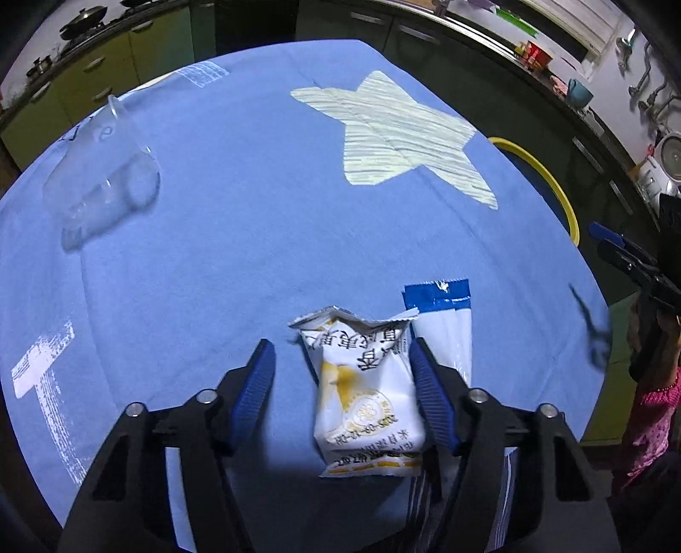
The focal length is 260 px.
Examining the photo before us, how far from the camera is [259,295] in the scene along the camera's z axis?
0.137 m

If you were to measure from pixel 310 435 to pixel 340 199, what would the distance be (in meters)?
0.145

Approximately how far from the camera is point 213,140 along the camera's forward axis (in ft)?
0.580

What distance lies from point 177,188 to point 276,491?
20.1 centimetres

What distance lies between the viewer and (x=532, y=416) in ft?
0.209

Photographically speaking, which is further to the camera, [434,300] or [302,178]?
[302,178]

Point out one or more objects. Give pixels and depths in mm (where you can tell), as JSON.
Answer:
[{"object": "pink sleeve", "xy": [651, 421]}, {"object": "white star", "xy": [400, 132], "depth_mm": 216}, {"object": "blue tablecloth", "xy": [256, 234], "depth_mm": 151}, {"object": "clear plastic cup", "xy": [102, 187]}]

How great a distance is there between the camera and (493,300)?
0.531 feet

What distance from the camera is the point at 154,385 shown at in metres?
0.107

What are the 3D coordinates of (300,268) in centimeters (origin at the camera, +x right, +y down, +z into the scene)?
(-2.1, -0.7, 14.7)

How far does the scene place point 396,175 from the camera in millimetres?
190

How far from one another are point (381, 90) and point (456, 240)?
21.2 cm

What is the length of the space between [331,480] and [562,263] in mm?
280

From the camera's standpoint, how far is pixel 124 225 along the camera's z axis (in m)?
0.137

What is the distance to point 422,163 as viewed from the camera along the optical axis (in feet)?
0.666

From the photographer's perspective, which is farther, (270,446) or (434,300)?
(434,300)

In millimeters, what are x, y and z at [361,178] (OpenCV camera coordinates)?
(17, -75, 182)

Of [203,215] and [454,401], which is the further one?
[203,215]
